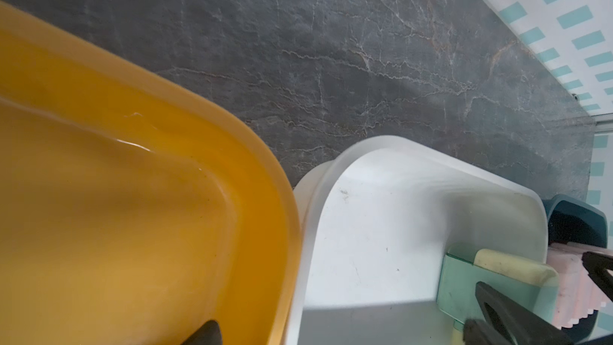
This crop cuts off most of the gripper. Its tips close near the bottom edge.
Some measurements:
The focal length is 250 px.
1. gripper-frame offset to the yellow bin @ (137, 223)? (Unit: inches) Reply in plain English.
Move 3.8 inches left, 0.8 inches up and 1.6 inches forward.
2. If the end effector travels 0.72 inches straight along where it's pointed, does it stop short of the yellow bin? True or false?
true
